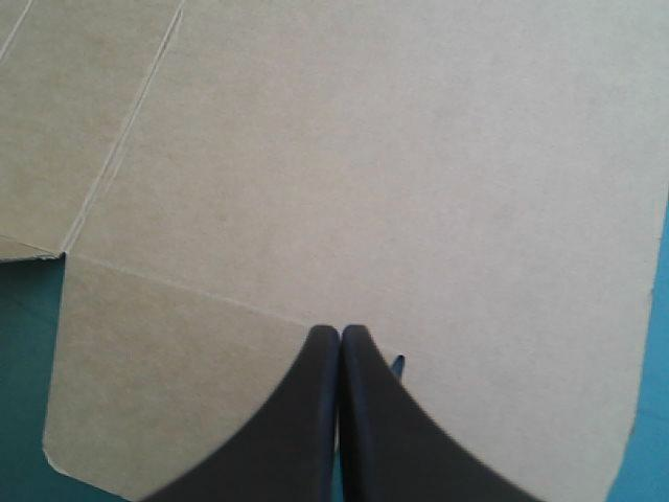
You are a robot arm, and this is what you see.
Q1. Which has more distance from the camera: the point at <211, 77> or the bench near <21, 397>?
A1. point at <211, 77>

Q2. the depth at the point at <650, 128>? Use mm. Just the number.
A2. 260

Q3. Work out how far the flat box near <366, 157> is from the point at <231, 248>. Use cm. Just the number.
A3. 8.3

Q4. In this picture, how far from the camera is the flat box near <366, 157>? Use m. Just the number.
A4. 0.268

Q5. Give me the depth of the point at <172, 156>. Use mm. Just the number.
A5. 277

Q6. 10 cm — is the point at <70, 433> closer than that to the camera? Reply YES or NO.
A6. NO

